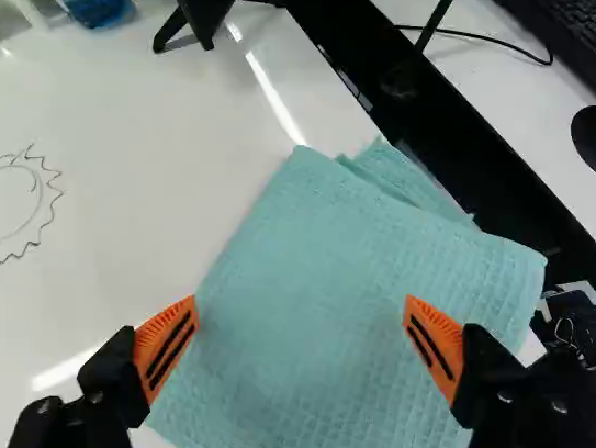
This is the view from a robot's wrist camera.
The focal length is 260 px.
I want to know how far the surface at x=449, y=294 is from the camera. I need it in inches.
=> It's 7.5 inches away.
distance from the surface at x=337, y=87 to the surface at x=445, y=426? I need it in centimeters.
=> ~30.3 centimeters
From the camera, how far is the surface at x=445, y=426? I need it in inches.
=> I'd say 6.4 inches.
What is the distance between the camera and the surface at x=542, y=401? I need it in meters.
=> Roughly 0.094 meters from the viewpoint.
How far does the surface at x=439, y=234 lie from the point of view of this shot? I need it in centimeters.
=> I'd estimate 20.5 centimeters.
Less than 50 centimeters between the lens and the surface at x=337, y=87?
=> yep
